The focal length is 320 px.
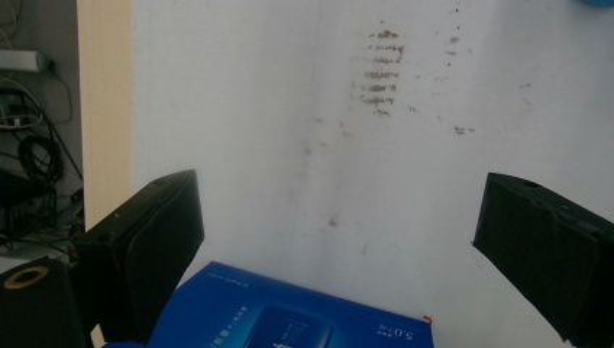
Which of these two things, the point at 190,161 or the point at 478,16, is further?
the point at 190,161

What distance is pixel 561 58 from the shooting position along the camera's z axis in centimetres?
24.2

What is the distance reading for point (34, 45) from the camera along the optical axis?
1192mm

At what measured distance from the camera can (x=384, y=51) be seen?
0.27 meters

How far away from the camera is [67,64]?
117.3 centimetres

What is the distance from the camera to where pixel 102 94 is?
1.206 feet

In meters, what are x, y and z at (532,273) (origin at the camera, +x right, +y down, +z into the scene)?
(0.054, 0.024, 0.075)

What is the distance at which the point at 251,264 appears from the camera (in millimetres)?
349

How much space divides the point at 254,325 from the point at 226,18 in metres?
0.28

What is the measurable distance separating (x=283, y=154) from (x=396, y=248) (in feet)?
0.47

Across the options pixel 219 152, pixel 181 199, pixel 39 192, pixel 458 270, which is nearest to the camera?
pixel 181 199

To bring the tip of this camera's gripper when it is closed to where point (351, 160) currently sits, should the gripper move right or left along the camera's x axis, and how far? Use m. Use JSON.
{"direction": "right", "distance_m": 0.032}

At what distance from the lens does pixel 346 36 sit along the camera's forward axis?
27.7 cm

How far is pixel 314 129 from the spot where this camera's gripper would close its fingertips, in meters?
0.19

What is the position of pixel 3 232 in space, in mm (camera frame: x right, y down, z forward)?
(-1092, 210, 1124)

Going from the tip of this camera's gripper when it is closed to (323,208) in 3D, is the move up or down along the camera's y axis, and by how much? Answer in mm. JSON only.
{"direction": "down", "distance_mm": 26}

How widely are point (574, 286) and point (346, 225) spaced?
0.25 meters

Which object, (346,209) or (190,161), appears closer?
(346,209)

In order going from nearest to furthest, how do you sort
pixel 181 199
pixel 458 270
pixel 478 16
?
pixel 181 199 → pixel 478 16 → pixel 458 270

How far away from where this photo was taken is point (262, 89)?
1.000 ft

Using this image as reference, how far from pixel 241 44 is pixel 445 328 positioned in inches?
13.44

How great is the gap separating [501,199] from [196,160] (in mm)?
309

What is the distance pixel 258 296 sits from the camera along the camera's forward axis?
310 millimetres

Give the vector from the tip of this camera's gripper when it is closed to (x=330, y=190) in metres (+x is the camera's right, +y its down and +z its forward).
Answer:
(0.014, 0.009, 0.195)

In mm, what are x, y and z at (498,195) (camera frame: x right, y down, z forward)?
(52, 6, 84)

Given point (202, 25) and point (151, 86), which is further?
point (151, 86)

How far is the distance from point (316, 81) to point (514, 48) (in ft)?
0.54
